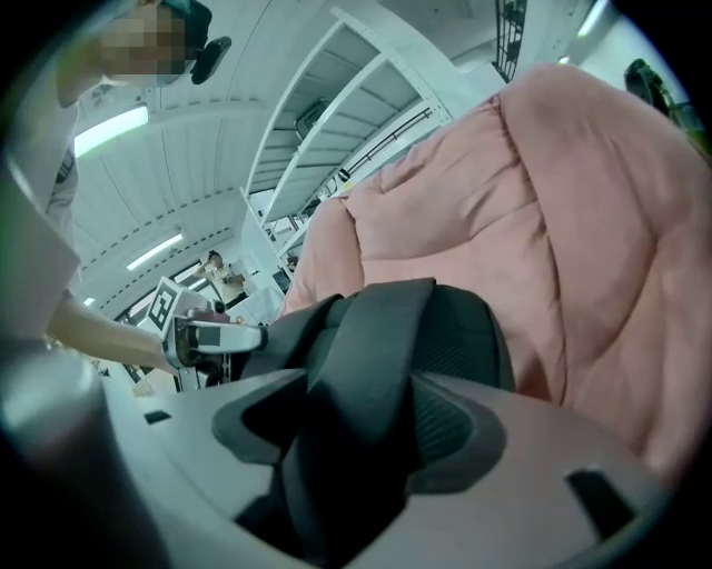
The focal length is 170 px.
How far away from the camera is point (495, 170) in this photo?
0.548 ft

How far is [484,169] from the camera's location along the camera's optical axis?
176 millimetres

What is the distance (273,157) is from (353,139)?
0.808 m

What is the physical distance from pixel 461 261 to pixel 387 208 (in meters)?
0.166

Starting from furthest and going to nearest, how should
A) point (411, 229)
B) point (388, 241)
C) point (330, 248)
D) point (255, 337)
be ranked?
point (330, 248) > point (388, 241) > point (411, 229) > point (255, 337)

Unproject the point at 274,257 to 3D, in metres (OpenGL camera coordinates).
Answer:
(-2.577, 0.883, -4.836)

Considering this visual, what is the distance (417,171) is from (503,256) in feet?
0.636

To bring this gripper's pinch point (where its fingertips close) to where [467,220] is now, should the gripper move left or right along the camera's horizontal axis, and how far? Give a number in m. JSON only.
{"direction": "right", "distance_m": 0.170}

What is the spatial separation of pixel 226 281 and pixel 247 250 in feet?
8.890

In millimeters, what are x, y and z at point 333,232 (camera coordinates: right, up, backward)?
(-61, 132, -403)

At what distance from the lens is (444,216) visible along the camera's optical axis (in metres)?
0.234

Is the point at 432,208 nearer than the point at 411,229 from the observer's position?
Yes

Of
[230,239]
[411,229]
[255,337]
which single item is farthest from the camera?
[230,239]

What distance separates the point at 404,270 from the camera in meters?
0.315

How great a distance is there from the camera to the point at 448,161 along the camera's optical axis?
0.674ft

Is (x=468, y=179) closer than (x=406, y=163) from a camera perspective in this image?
Yes

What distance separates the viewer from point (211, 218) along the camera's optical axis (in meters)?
2.946

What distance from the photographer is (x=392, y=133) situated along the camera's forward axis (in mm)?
2877

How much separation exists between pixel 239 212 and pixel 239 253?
1247mm

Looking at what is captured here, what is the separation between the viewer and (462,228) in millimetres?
224

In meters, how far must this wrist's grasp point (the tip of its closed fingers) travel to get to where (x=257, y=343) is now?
0.096

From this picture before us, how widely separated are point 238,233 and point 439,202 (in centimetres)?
553.2

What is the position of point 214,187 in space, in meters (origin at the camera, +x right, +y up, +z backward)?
(-2.539, 1.748, -2.172)

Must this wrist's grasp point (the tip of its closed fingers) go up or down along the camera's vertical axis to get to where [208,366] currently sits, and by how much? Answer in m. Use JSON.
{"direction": "down", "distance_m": 0.049}

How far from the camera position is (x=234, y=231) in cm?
410.2

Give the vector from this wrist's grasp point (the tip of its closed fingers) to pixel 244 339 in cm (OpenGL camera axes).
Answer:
(-10.2, 0.1, -3.3)
